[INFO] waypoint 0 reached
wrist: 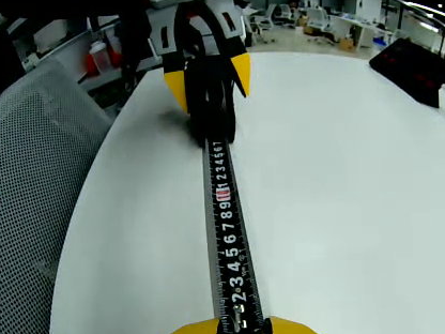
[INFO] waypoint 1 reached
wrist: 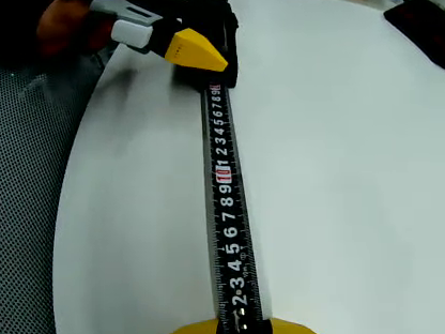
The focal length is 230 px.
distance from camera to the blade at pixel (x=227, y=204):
5 inches.
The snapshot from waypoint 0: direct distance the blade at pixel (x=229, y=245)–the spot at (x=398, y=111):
14 inches.
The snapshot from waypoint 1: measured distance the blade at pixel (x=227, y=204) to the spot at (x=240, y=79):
6 inches.
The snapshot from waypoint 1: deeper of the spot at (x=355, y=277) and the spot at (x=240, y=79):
The spot at (x=240, y=79).
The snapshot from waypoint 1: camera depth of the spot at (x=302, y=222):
6 inches.
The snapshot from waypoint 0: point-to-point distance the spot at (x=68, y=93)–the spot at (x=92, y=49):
39 inches.
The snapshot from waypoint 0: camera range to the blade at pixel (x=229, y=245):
6 inches.
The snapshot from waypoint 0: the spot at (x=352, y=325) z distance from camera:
4 inches.
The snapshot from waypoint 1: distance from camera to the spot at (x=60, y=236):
6 inches.
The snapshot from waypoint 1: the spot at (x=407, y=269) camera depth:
4 inches.
